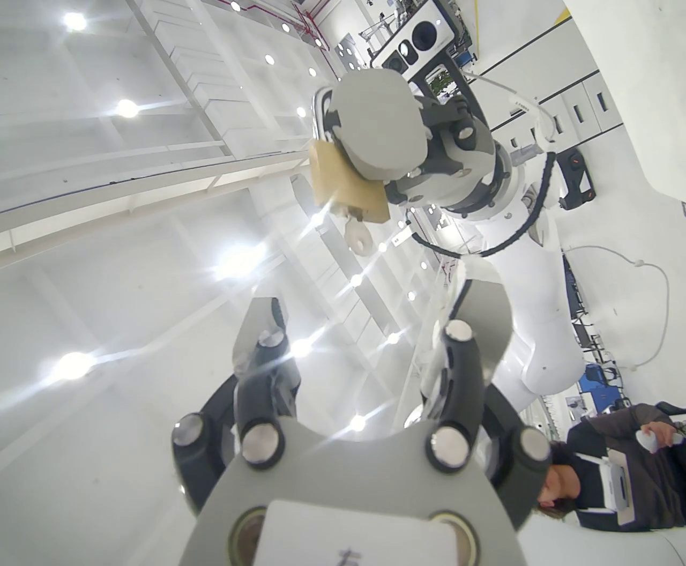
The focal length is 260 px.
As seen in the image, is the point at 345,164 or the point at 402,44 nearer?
the point at 345,164

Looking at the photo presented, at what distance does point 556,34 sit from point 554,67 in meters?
0.19

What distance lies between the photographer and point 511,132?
5.695 feet

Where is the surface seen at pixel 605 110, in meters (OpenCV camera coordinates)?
(1.586, -0.985, 1.475)

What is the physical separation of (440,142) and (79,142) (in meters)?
2.91

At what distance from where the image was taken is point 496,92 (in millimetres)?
1673

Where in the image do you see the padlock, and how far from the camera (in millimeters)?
[343, 179], 128 millimeters

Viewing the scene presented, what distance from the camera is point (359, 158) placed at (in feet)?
0.40

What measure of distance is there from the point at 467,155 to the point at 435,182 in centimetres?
2.7

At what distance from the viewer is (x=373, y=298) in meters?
3.99

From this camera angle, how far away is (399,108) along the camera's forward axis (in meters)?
0.13

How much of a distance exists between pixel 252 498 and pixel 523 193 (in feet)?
0.92

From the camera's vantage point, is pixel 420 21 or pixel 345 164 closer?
pixel 345 164

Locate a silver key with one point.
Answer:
[358, 238]

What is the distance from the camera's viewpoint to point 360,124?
0.12 meters

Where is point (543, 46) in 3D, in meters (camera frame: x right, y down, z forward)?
(1.189, -1.368, 1.469)

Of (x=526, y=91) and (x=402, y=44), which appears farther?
(x=526, y=91)

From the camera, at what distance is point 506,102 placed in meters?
1.67

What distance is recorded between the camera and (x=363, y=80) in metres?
0.13
